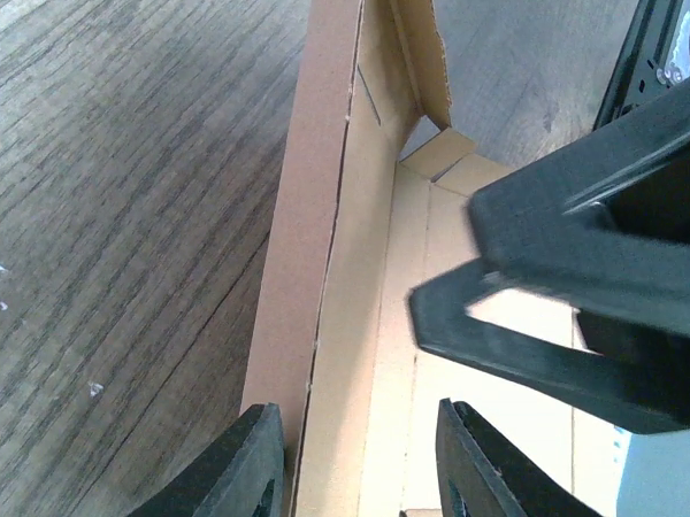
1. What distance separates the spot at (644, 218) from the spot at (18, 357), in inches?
8.8 inches.
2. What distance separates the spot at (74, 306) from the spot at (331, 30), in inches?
5.9 inches.
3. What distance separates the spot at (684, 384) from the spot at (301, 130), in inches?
4.7 inches.
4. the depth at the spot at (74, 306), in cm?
18.8 centimetres.
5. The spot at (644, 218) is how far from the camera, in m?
0.122 metres.
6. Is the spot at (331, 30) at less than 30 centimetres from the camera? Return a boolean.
True
